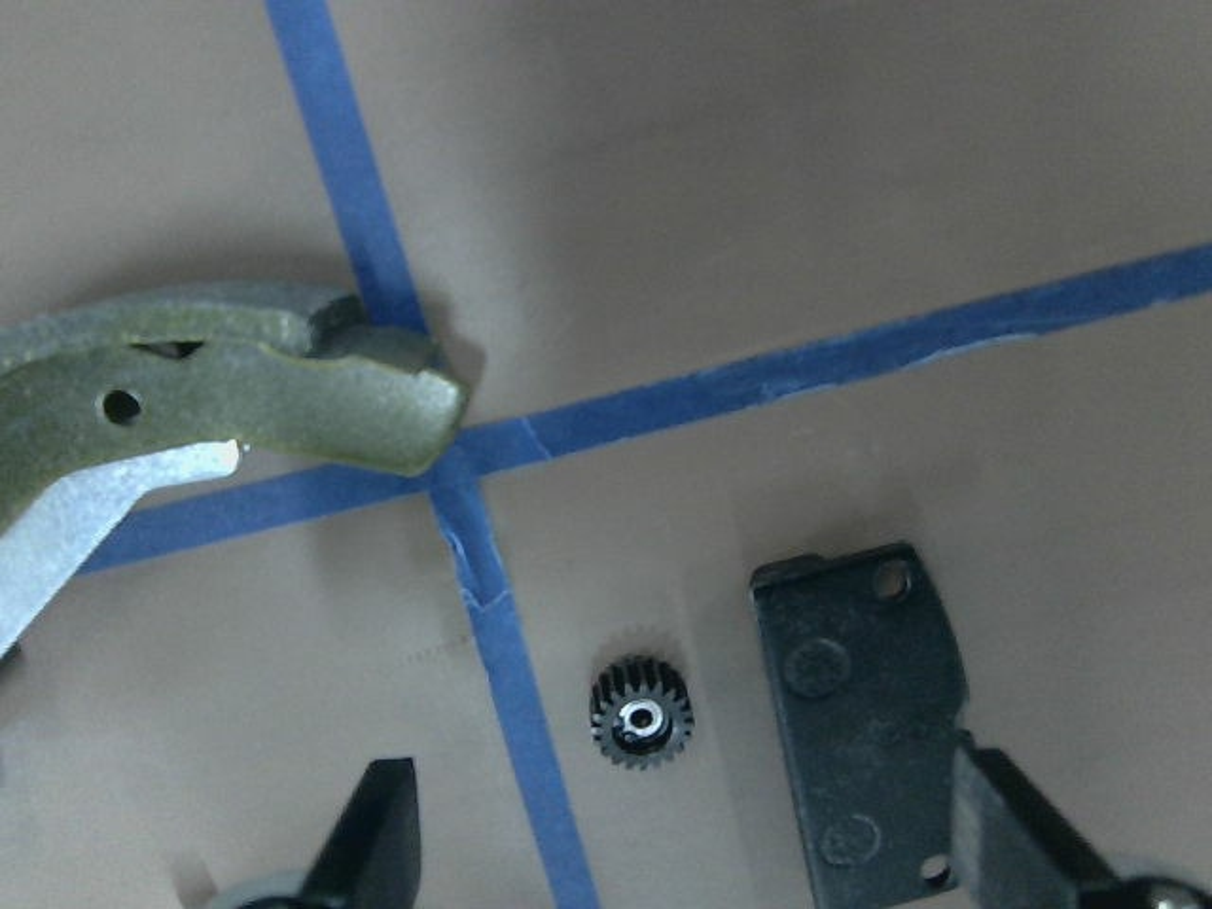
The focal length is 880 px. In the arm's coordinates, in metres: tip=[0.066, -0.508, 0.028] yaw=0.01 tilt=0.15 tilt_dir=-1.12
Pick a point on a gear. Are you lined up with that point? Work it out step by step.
Gear: pixel (641, 718)
Where the gripper would land: (662, 700)
Offset right in the picture ≈ -0.004 m
Offset up in the picture ≈ -0.006 m
Picture right, in the arm's axes = (cos(yaw), sin(yaw)) = (cos(0.01), sin(0.01)) = (1.000, 0.010)
Picture up, in the arm's axes = (-sin(yaw), cos(yaw)) = (-0.010, 1.000)
Move = offset right * picture right + offset up * picture up = -0.004 * (1.000, 0.010) + (-0.006) * (-0.010, 1.000) = (-0.004, -0.006) m
New position = tip + move = (0.066, -0.508) + (-0.004, -0.006) = (0.062, -0.514) m
Distance to move = sqrt((-0.004)^2 + (-0.006)^2) = 0.007 m
Lined up (within 0.02 m)? 0.007 < 0.02, so yes
